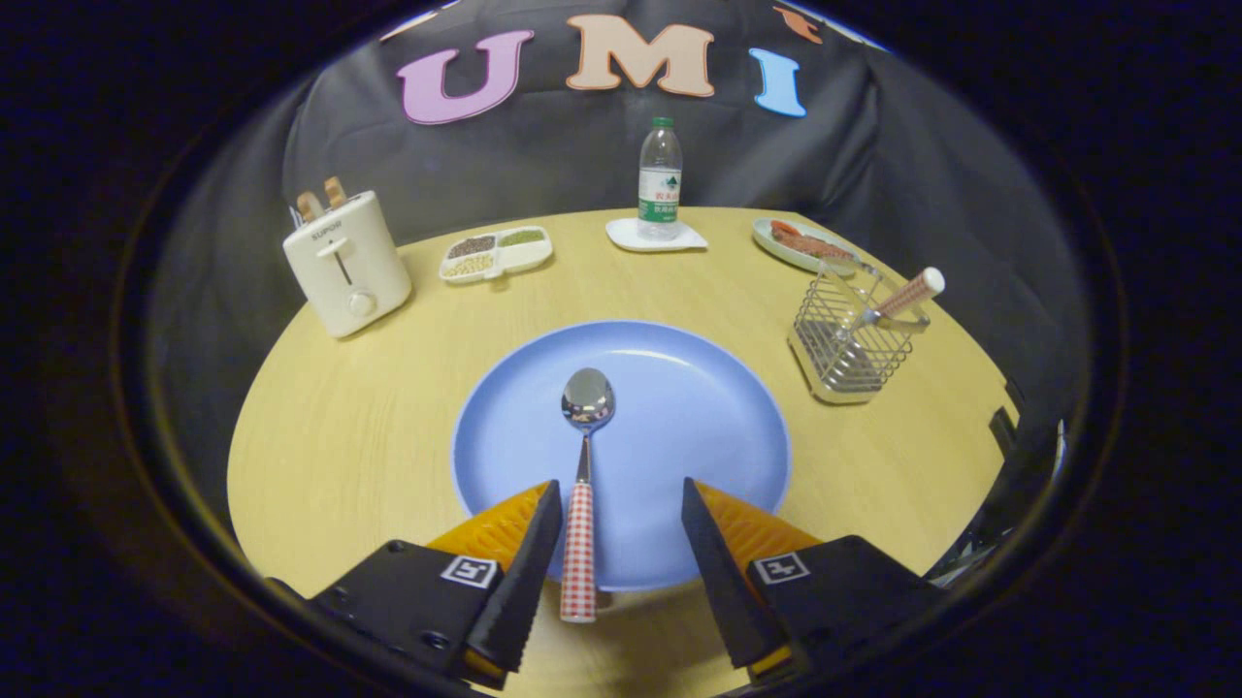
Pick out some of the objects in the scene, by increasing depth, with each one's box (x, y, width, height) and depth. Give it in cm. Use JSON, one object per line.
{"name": "spoon with checkered handle", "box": [560, 367, 55, 255], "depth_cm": 21.2}
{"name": "blue plate", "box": [452, 321, 339, 270], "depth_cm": 21.7}
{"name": "white divided dish", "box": [439, 226, 114, 58], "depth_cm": 36.8}
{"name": "clear plastic bottle", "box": [637, 117, 45, 123], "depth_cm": 37.3}
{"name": "white saucer", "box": [605, 218, 103, 34], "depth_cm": 47.2}
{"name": "white divided dish", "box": [752, 217, 110, 59], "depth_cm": 50.1}

